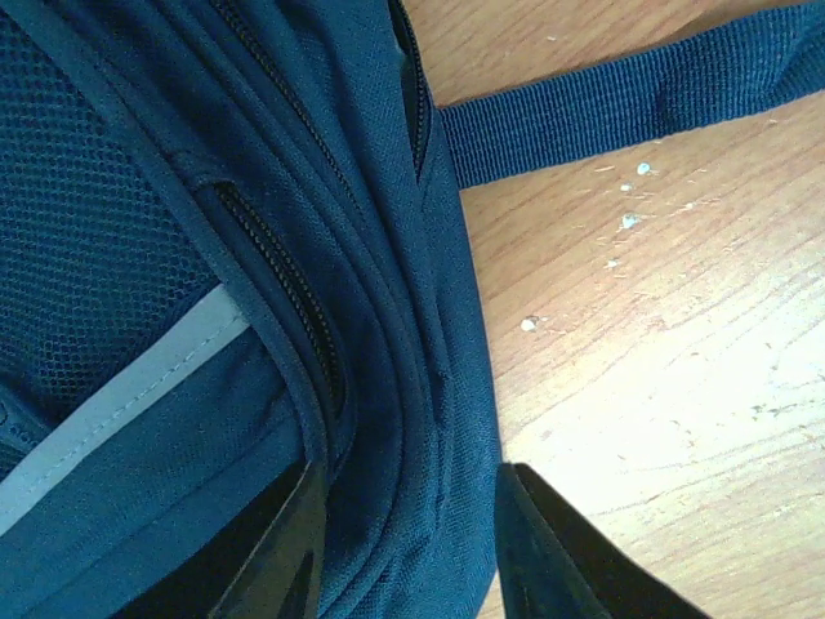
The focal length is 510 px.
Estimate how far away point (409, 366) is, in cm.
12.1
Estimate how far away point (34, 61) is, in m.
0.092
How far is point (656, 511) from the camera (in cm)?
16.3
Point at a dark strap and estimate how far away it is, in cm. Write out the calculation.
Pixel: (619, 110)
Edge pixels: (630, 55), (656, 138)
Size in the image = √((656 − 630)² + (138 − 55)²) = 87 px
Actual size ≈ 2.3 cm
Depth = focal length × actual size ÷ size in the image = 510 × 2.3 ÷ 87 = 13.5 cm
